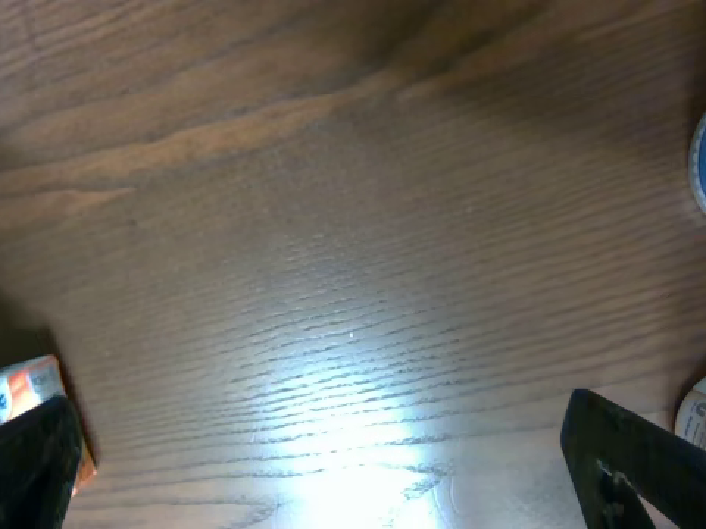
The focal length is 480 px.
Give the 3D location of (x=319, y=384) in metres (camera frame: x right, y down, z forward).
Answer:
(-0.017, 0.060, 0.239)

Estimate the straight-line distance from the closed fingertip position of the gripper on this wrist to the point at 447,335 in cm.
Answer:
14.3

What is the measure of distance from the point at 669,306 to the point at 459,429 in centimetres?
10.6

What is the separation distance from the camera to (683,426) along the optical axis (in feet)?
0.69

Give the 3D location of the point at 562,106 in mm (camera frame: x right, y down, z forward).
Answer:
(88, -67, 209)

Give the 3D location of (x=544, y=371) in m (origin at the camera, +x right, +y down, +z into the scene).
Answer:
(0.087, 0.049, 0.225)

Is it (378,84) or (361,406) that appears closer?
(378,84)

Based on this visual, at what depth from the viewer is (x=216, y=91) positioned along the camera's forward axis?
0.734 ft

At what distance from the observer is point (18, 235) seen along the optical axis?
0.25 m

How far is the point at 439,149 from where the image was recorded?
0.22 m

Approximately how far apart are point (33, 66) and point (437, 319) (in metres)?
0.24

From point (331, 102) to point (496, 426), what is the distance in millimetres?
171

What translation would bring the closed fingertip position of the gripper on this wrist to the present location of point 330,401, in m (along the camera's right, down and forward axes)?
(-0.004, 0.034, 0.145)

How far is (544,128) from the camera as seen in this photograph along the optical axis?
21.1 cm

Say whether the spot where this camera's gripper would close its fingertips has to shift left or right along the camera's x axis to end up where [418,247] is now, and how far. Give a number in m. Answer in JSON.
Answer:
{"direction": "right", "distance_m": 0.038}

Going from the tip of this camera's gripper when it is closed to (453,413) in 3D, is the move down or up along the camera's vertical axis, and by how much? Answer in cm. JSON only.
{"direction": "down", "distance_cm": 3.7}

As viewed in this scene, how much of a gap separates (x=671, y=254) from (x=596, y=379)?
6.2cm

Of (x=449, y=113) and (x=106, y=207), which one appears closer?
(x=449, y=113)

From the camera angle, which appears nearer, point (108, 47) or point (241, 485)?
point (108, 47)

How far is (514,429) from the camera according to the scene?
9.08 inches

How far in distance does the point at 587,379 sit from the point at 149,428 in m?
0.22

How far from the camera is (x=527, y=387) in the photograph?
22.7cm

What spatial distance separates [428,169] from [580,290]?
0.09 m

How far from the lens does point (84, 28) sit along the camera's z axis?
22.6 centimetres

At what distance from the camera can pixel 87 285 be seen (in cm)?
24.6
